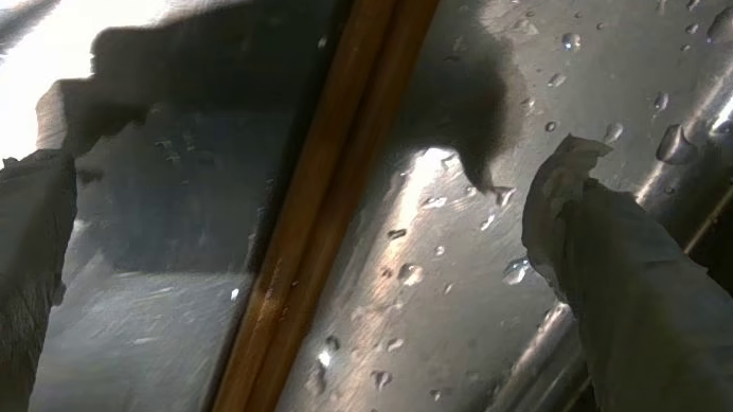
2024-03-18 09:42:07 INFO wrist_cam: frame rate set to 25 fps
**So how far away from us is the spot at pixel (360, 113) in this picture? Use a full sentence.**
From where the picture was taken, the spot at pixel (360, 113) is about 15.3 centimeters away.

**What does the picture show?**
A close view of a shiny metal surface with water droplets, a brown wood-like strip across it, and two grey wrapped gripper fingers at the sides.

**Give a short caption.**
Gripper over a wet metal surface

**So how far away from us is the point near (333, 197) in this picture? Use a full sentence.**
The point near (333, 197) sits 15.9 centimeters from the camera.

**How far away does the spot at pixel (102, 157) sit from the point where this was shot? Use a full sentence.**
The spot at pixel (102, 157) is at a depth of 14.6 centimeters.

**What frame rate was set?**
25 fps

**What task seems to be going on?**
Possibly picking up the brown strip

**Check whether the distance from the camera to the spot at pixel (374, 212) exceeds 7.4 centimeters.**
Yep

